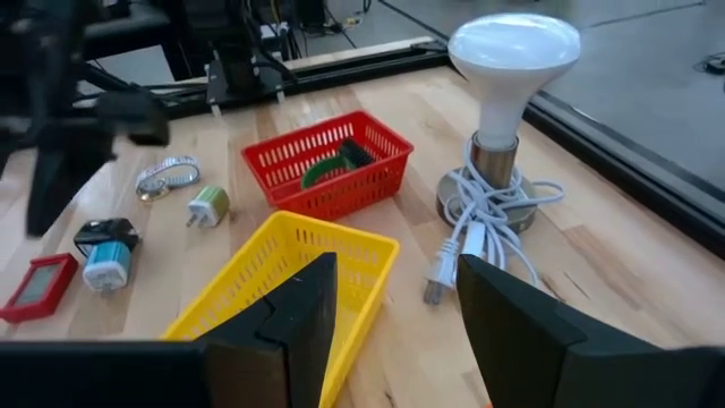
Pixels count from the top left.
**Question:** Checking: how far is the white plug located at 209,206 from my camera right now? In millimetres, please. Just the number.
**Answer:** 375

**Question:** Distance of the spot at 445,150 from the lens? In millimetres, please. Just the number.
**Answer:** 469

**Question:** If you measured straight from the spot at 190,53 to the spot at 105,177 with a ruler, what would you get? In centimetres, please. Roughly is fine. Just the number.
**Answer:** 66

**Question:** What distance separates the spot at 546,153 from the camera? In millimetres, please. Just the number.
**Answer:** 445

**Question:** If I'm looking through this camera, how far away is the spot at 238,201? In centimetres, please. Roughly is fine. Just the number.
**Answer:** 42

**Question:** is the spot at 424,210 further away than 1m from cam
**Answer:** No.

